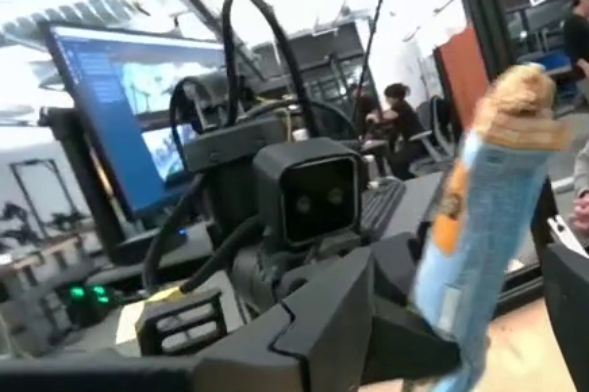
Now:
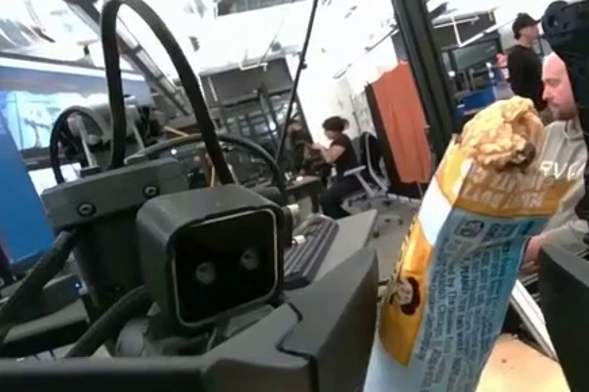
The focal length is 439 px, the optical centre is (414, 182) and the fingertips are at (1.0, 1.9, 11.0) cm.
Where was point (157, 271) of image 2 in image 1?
[271, 202]
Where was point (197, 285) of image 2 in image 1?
[299, 214]
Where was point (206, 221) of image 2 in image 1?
[304, 164]
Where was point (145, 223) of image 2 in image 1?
[260, 166]
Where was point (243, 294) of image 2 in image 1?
[333, 223]
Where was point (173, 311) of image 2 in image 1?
[282, 233]
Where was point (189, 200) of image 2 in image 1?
[291, 148]
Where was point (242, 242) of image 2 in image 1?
[330, 182]
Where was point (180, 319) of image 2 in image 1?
[287, 239]
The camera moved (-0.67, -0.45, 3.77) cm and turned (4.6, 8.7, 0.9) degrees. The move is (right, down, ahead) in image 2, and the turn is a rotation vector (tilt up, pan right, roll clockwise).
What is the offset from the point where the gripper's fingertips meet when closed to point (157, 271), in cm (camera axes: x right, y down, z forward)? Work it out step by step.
In image 1: (271, 202)
Lens distortion: small
Corrected for the turn = (271, 202) rotated by (-4.6, -8.7, -0.9) degrees = (192, 243)
Parallax in x = 192 - 157 = 35 px
Pixels from centre = 192 - 414 = -222 px
Depth = (focal length * move right - pixels from centre * move ahead) / parallax = (439 * (-0.67) - (-222) * 3.77) / 35 = (-294.13 - (-836.94)) / 35 = 542.81 / 35 = 15.5 cm
Right of the camera = (x - centre x) * depth / focal length = (157 - 414) * 15.5 / 439 = -9.1 cm
Down from the camera = (y - centre y) * depth / focal length = (271 - 182) * 15.5 / 439 = 3.1 cm
From the fingertips = (right, down, depth) - fingertips = (-9.1, 3.1, 15.5) - (1.0, 1.9, 11.0) = (-10.1, 1.2, 4.5) cm
Would closing now pinch that exact spot? no
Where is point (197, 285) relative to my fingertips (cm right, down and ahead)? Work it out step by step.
In image 1: (299, 214)
Lens distortion: small
Corrected for the turn = (299, 214) rotated by (-4.6, -8.7, -0.9) degrees = (224, 255)
Parallax in y = 255 - 285 = -30 px
Pixels from centre = 255 - 182 = 73 px
Depth = (focal length * move down - pixels from centre * move ahead) / parallax = (439 * (-0.45) - 73 * 3.77) / (-30) = (-197.55 - 275.21) / (-30) = -472.76 / (-30) = 15.8 cm
Right of the camera = (x - centre x) * depth / focal length = (197 - 414) * 15.8 / 439 = -7.8 cm
Down from the camera = (y - centre y) * depth / focal length = (285 - 182) * 15.8 / 439 = 3.7 cm
From the fingertips = (right, down, depth) - fingertips = (-7.8, 3.7, 15.8) - (1.0, 1.9, 11.0) = (-8.8, 1.8, 4.8) cm
Would closing now pinch that exact spot? no
